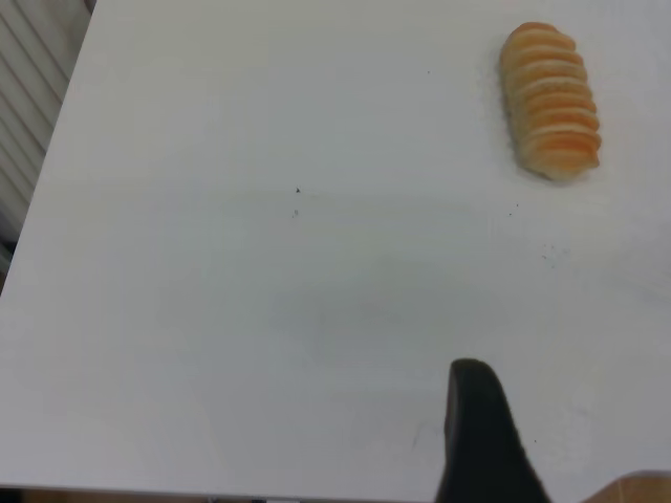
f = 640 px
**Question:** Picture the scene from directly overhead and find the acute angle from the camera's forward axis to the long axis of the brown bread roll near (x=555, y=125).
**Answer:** ~2°

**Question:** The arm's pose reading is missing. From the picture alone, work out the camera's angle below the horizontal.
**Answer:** ~61°

